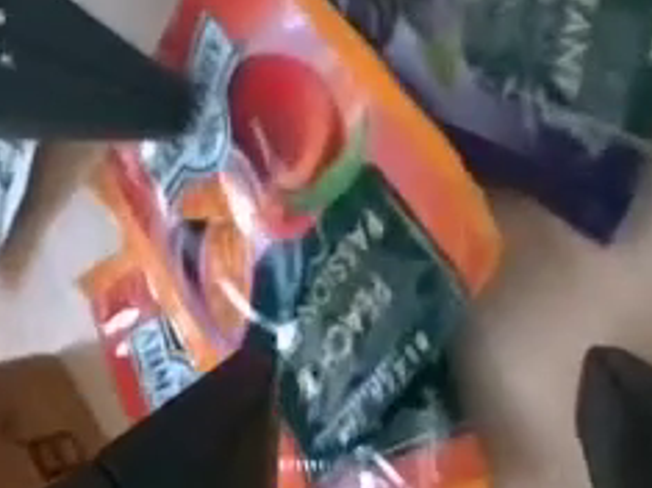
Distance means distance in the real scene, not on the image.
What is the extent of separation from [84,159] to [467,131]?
91 millimetres

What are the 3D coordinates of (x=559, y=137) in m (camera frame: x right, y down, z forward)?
(0.028, -0.013, 0.107)

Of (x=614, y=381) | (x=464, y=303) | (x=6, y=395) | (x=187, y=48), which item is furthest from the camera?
(x=6, y=395)

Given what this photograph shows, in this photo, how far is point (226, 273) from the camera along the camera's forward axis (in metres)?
0.149

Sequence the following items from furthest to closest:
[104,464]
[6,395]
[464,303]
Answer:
[6,395] > [464,303] > [104,464]

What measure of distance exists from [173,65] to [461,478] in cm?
8.4

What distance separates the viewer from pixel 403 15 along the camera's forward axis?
0.394 feet

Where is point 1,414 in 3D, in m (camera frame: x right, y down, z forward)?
(-0.066, 0.035, 0.183)

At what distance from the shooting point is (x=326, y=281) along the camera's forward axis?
133mm

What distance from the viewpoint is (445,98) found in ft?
0.386

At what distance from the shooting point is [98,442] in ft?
0.611

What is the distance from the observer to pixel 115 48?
0.145m

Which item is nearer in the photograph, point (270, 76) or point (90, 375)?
point (270, 76)

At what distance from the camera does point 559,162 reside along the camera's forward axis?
10.7 cm

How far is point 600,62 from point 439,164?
0.99 inches

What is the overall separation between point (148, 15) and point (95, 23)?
1.8cm

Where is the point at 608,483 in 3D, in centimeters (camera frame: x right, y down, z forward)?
(3.1, 2.6, 9.7)

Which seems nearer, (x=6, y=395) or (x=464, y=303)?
(x=464, y=303)

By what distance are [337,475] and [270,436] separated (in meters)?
0.047

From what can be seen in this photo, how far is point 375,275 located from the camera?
127 mm

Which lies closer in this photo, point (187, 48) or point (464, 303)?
point (464, 303)

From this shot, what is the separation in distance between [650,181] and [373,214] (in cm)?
4.0

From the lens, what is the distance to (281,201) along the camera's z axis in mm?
137
